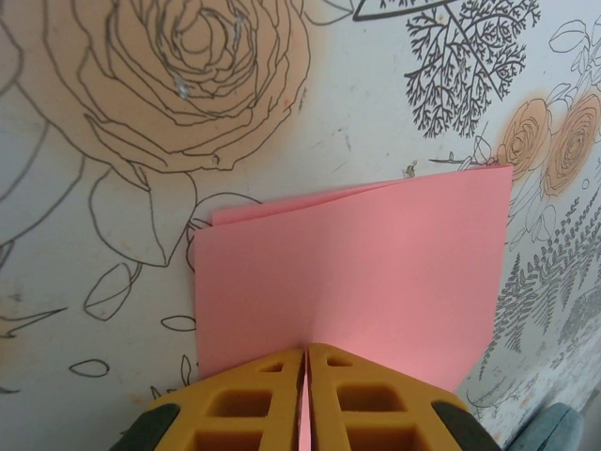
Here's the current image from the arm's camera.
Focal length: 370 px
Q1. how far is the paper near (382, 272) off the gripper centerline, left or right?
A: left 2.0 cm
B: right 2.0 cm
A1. B

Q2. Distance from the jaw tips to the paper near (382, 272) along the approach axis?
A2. 1.3 cm

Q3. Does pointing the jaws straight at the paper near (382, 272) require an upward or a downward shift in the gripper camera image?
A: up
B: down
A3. A

